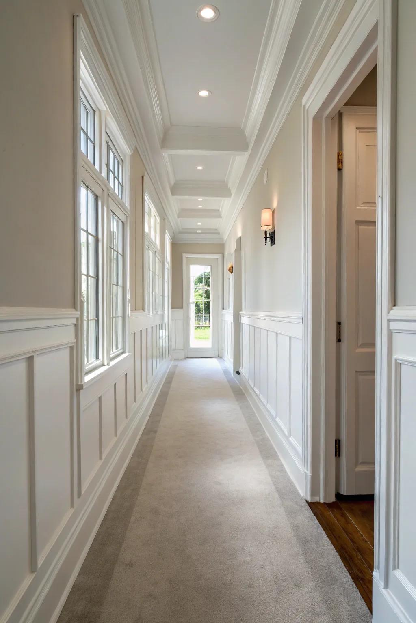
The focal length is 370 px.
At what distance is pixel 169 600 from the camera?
142 cm

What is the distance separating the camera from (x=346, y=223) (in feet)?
7.09

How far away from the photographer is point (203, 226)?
793 centimetres

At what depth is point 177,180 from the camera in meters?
5.49

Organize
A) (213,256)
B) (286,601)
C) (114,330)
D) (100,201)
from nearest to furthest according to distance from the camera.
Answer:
(286,601) < (100,201) < (114,330) < (213,256)

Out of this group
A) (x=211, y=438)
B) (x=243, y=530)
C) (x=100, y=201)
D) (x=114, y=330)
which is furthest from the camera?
(x=211, y=438)

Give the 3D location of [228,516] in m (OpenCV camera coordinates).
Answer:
(0.11, 1.11, 1.99)

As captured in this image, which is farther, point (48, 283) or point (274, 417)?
point (274, 417)

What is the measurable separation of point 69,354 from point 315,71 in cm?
204

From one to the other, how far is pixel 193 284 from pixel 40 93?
731 centimetres

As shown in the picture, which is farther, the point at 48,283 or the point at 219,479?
the point at 219,479

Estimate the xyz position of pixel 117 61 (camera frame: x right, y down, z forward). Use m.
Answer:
(-0.56, -1.56, 2.29)

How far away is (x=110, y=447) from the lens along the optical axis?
229cm

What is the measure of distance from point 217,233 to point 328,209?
6.24 meters

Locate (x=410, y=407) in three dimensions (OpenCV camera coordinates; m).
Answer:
(0.64, 0.31, 1.17)

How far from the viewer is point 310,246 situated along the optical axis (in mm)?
2172

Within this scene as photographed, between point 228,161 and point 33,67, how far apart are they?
3.73 meters

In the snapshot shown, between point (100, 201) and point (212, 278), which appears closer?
point (100, 201)

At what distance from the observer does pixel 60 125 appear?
1.47 meters

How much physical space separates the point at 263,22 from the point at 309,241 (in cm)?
140

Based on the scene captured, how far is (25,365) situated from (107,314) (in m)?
1.17

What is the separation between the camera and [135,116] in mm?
2953

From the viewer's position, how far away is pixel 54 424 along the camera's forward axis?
139cm
